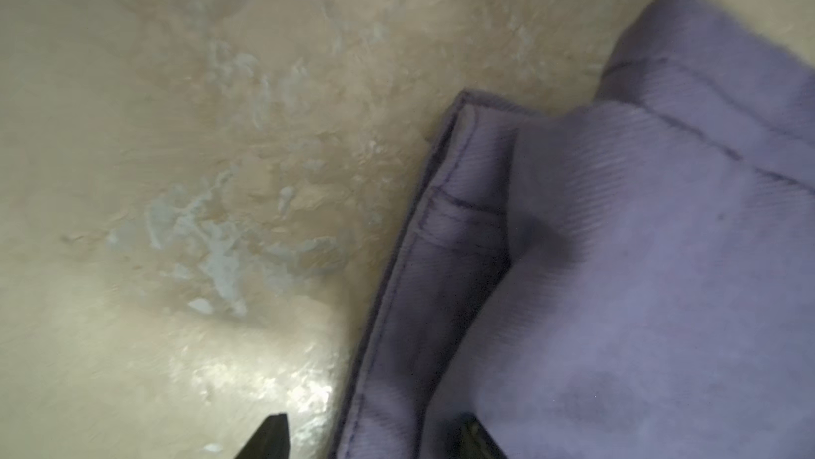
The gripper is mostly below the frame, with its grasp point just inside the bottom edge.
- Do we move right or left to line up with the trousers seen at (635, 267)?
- right
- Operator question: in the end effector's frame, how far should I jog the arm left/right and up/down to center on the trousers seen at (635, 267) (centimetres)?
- right: 6.7 centimetres and up: 4.5 centimetres
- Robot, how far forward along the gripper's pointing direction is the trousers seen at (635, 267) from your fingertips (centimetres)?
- 1.2 centimetres
